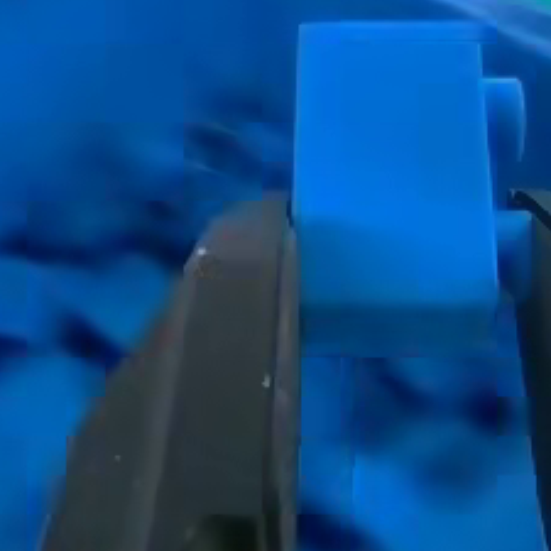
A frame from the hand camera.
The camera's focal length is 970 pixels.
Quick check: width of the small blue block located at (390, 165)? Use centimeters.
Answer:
Best guess: 1.9 centimeters.
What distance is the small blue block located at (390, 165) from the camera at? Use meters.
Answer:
0.093 meters or so.
